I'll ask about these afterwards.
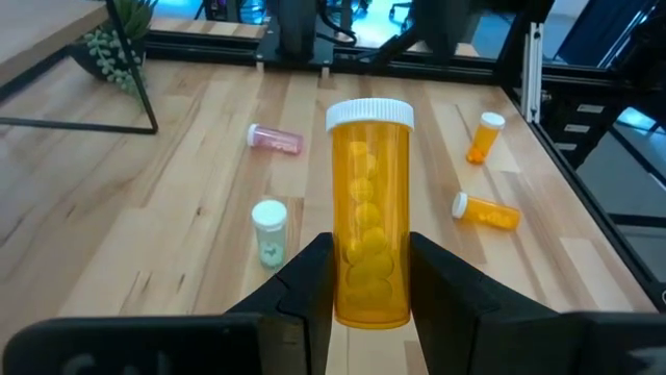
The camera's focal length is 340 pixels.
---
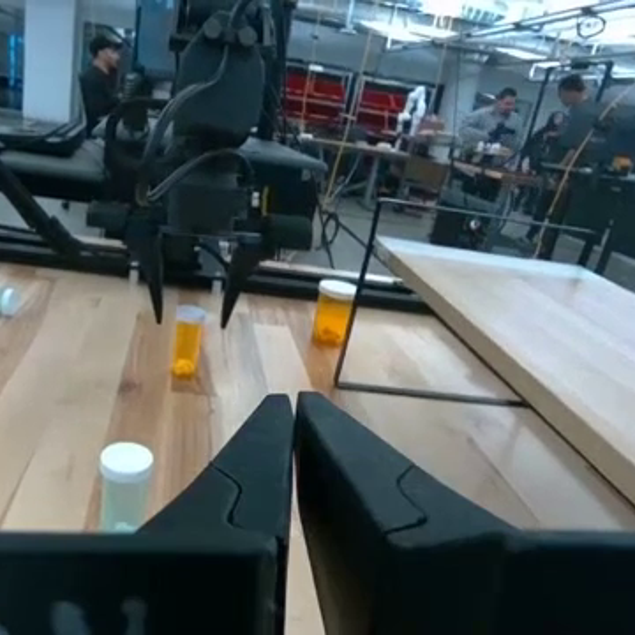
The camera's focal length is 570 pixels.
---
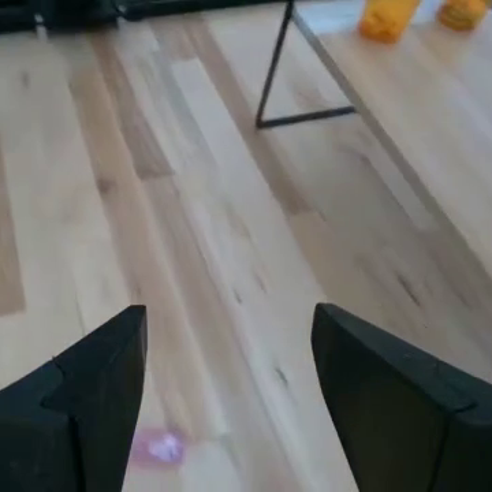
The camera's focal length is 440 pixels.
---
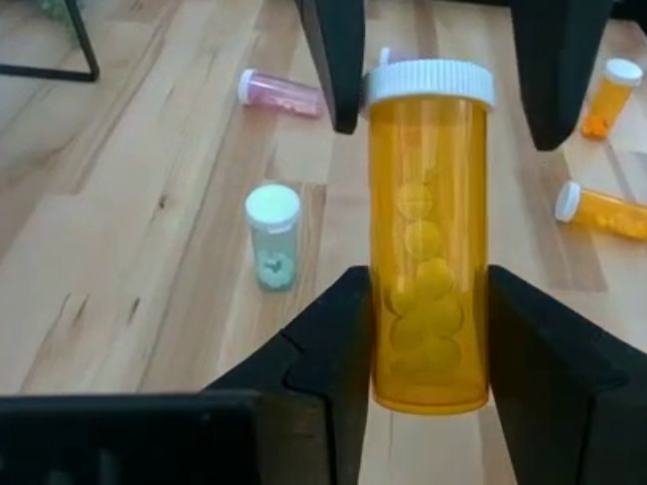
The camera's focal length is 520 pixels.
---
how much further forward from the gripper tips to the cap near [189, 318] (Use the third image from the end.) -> 384 millimetres
